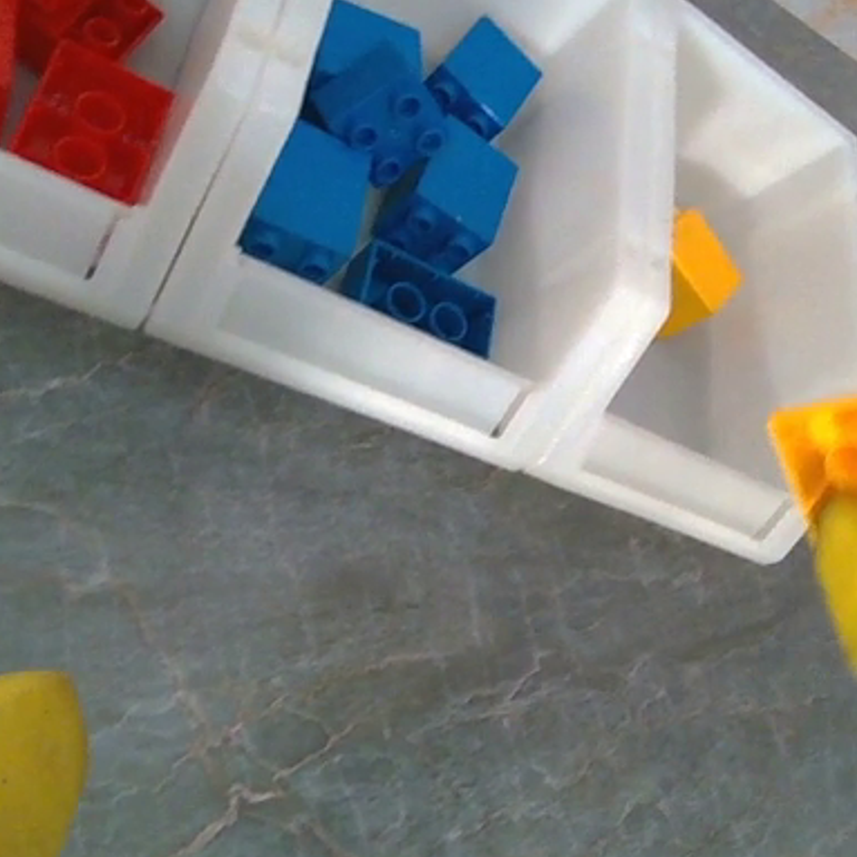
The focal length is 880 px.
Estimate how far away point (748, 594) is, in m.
0.363
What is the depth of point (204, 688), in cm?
23.0
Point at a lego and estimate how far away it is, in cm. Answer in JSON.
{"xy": [486, 81], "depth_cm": 31.6}
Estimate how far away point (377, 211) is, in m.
0.307
